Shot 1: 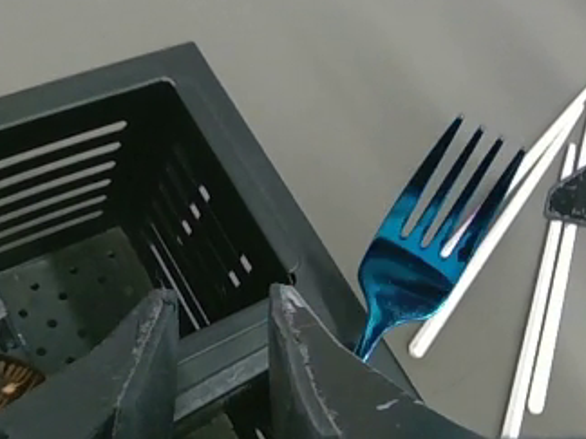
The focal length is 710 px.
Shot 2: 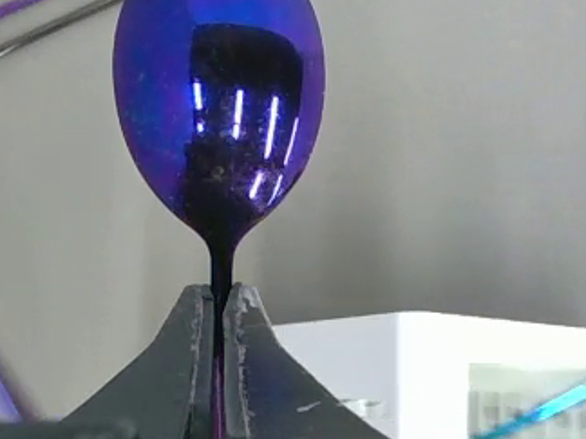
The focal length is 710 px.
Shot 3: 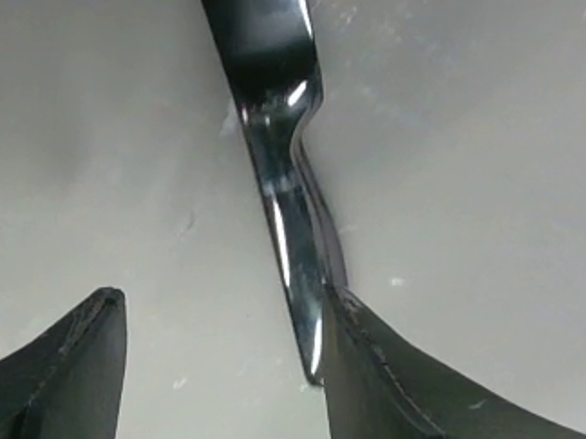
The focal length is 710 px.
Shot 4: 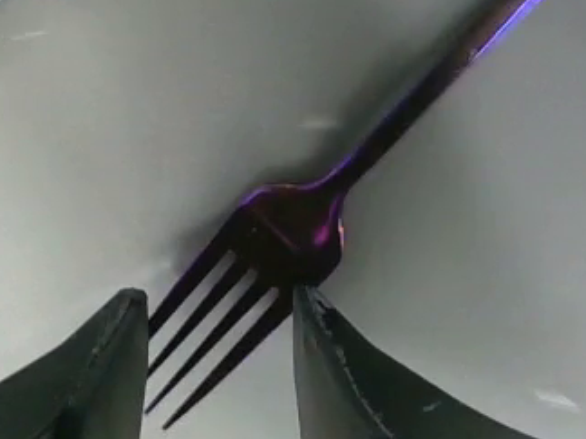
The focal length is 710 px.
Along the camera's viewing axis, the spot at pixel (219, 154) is 0.14 meters out.
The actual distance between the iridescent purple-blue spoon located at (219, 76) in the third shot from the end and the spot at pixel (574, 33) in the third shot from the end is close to 0.41 meters.
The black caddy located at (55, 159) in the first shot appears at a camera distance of 0.22 meters.
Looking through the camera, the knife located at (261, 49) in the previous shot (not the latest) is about 0.15 meters away.
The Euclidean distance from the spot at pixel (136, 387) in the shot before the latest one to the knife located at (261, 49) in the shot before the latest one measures 0.12 meters.
